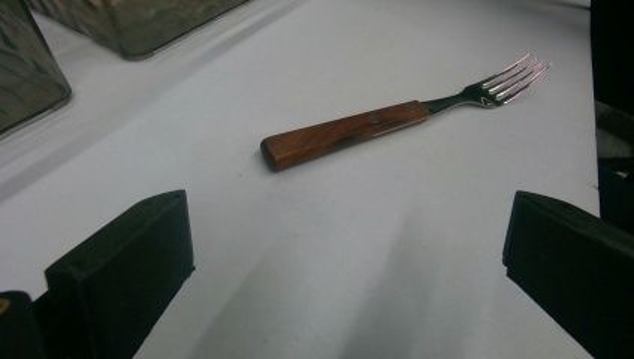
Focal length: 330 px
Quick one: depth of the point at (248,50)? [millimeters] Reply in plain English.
Its depth is about 213 mm.
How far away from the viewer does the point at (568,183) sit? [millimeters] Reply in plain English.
About 180 mm from the camera.
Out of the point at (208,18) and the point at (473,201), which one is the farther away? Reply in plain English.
It would be the point at (208,18).
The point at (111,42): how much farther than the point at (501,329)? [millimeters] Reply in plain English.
60 mm.
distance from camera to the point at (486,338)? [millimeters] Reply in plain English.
122 mm, roughly.
